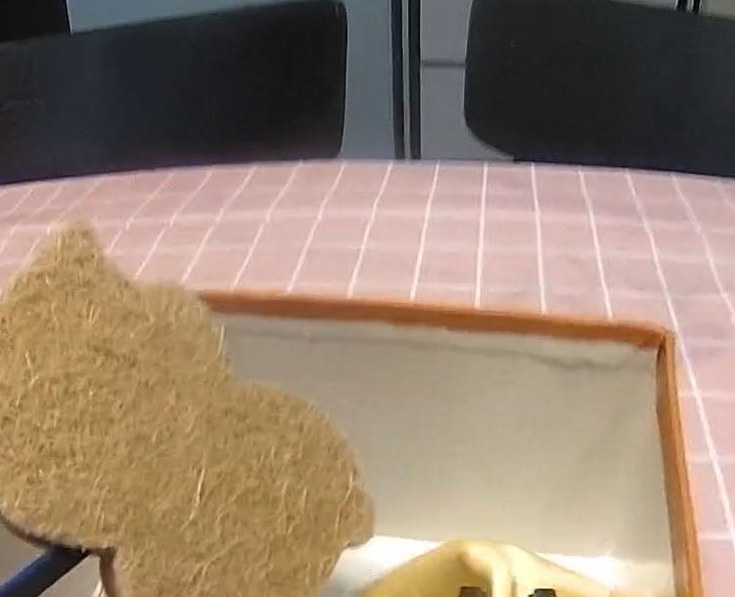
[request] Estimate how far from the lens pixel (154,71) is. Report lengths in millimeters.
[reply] about 670 mm
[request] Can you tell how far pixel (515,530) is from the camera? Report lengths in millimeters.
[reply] about 269 mm
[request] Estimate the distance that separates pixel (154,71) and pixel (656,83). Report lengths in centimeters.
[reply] about 46.3 cm
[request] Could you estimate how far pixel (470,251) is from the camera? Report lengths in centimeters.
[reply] about 47.9 cm
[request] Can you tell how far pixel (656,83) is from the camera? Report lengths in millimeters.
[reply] about 618 mm
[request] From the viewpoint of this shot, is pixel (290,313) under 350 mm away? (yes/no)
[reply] yes
